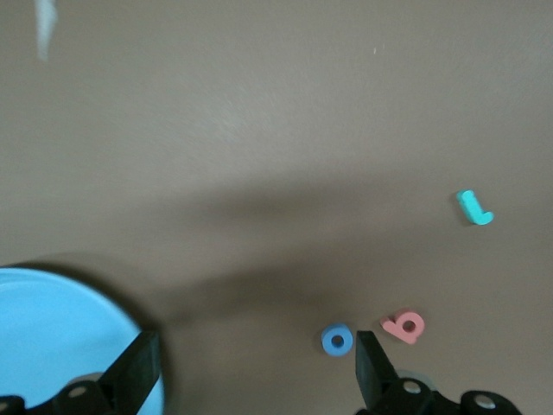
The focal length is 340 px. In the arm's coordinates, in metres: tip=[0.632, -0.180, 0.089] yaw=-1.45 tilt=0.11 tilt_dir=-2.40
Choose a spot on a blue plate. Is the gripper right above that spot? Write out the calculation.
Blue plate: pixel (64, 333)
Spot straight below the gripper: (258, 269)
Gap right in the picture ≈ -0.148 m
Gap up in the picture ≈ -0.042 m
Picture right, in the arm's axes = (cos(yaw), sin(yaw)) = (cos(-1.45), sin(-1.45)) = (0.121, -0.993)
Picture up, in the arm's axes = (-sin(yaw), cos(yaw)) = (0.993, 0.121)
Move = gap right × picture right + gap up × picture up = -0.148 × (0.121, -0.993) + (-0.042) × (0.993, 0.121) = (-0.060, 0.142) m
New position = tip + move = (0.632, -0.180) + (-0.060, 0.142) = (0.572, -0.038) m
Distance to move = √((-0.060)² + 0.142²) = 0.154 m
Lined up (within 0.02 m)? 0.154 ≥ 0.02, so no
